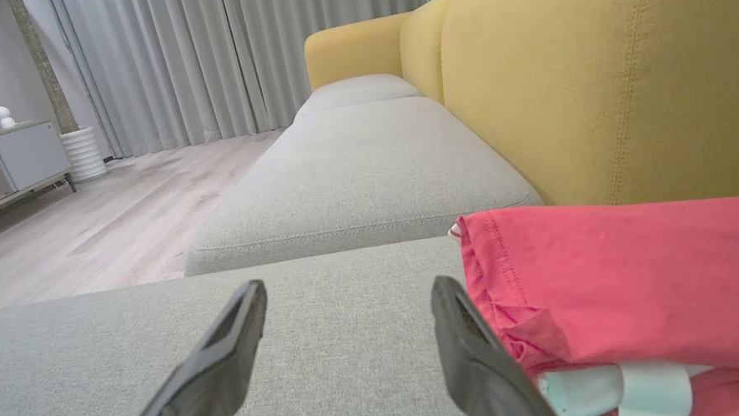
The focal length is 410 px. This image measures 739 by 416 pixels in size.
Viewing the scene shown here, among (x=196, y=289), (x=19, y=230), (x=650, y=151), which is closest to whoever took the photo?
(x=196, y=289)

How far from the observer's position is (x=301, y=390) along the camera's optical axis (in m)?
0.23

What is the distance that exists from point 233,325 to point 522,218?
7.79 inches

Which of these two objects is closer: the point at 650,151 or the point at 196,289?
the point at 196,289

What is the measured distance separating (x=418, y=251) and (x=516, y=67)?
0.53 m

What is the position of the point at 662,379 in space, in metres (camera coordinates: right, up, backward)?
(0.119, -0.069, -0.164)

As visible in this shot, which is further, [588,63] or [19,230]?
[19,230]

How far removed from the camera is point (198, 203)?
1.97m

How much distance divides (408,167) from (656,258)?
0.50 metres

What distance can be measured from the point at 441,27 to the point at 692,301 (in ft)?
4.94

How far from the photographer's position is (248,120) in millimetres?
3635

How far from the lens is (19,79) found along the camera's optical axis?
9.166ft

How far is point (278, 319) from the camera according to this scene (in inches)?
12.02

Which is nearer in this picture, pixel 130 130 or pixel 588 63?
pixel 588 63

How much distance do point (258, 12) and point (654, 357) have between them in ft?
12.19

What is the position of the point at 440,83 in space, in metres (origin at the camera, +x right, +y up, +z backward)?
(0.260, 0.454, -1.598)

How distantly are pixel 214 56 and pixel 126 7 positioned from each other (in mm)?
764

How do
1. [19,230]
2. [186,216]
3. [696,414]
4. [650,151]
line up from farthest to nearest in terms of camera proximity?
[19,230] → [186,216] → [650,151] → [696,414]

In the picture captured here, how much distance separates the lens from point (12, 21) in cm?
283.7

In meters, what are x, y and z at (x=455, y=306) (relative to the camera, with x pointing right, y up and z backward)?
(0.020, -0.023, -0.094)

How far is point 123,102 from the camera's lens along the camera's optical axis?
11.587ft

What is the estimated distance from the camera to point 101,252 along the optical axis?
5.151ft

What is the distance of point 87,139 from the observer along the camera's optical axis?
2949mm
